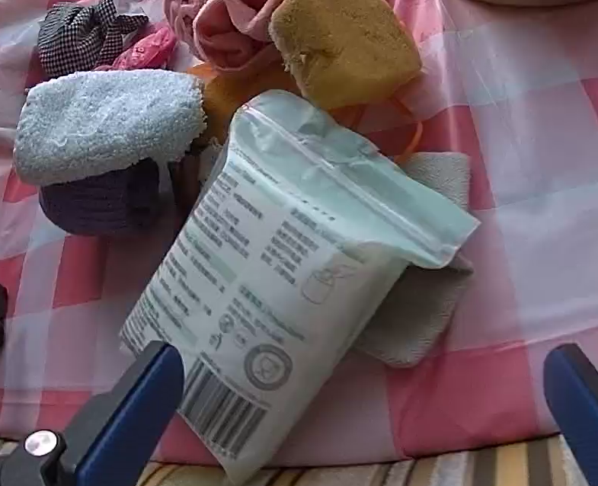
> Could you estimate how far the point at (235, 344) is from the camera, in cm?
15.3
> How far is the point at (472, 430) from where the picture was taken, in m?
0.149
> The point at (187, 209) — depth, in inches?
9.9
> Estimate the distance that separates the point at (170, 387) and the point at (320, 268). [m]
0.059
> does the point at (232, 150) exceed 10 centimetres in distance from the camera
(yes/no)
yes
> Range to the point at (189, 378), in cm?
16.0
